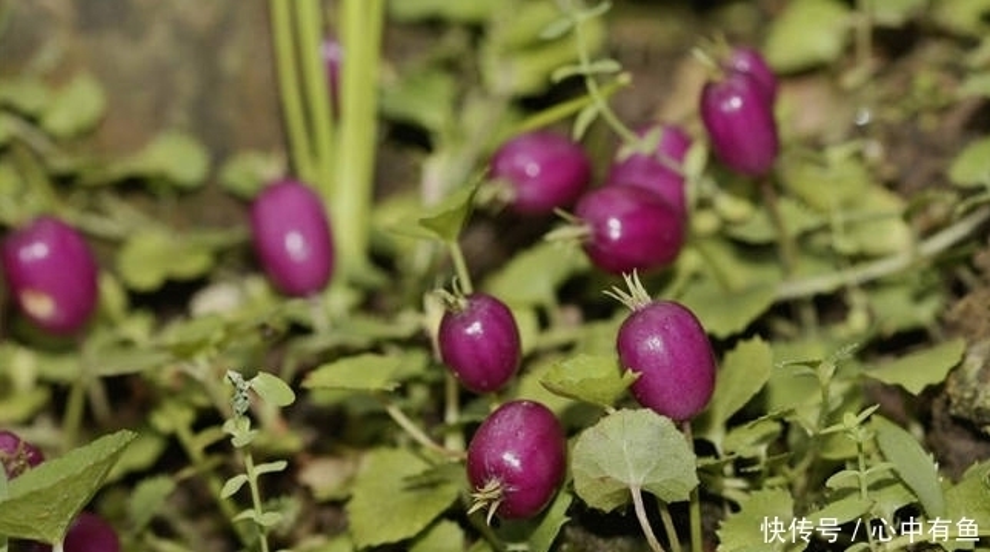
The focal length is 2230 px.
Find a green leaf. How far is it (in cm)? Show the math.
Position in the image: (632, 460)
Opposite edges: (572, 463), (694, 455)
Size in pixels = √((694 - 572)² + (463 - 455)²) = 122 px
True size ≈ 1.2 cm
Distance from the camera = focal length · true size / size in pixels = 2230 · 1.2 / 122 = 21.9 cm
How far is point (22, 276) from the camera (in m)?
0.290
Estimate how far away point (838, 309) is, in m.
0.292
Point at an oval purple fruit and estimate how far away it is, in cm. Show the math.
Position in the image: (667, 359)
Opposite edges: (644, 303), (692, 417)
Size in pixels = √((692 - 644)² + (417 - 303)²) = 124 px
True size ≈ 1.3 cm
Distance from the camera = focal length · true size / size in pixels = 2230 · 1.3 / 124 = 23.4 cm
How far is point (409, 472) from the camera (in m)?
0.254
